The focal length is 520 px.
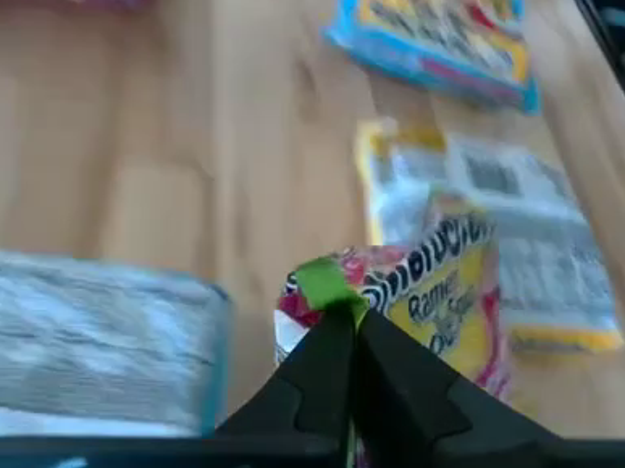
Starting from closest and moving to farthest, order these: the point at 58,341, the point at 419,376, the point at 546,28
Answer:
the point at 419,376, the point at 58,341, the point at 546,28

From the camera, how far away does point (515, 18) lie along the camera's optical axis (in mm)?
357

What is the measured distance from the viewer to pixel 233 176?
0.814 feet

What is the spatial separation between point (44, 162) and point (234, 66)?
115mm

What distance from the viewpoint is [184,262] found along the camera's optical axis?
217 millimetres

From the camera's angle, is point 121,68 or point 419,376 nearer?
point 419,376

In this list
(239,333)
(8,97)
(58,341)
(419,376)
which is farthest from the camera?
(8,97)

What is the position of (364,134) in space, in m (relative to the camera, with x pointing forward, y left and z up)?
(0.257, -0.025, 0.048)

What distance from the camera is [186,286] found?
187 mm

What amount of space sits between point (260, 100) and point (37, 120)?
108mm

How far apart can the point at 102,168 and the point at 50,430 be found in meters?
0.121

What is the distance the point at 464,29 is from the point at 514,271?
0.551 feet

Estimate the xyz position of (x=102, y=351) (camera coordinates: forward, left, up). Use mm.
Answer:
(161, 65, -36)

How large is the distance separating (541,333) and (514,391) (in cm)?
2.9

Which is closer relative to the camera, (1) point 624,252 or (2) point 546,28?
(1) point 624,252

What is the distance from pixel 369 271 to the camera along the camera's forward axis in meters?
0.116

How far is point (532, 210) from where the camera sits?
0.251 m

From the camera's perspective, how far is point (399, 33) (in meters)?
0.300

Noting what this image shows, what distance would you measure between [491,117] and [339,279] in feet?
0.867

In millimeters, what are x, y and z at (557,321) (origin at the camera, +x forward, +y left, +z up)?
(233, -110, -39)

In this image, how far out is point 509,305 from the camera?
0.226 meters

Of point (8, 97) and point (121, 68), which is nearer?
point (8, 97)

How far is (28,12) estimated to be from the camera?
0.261m
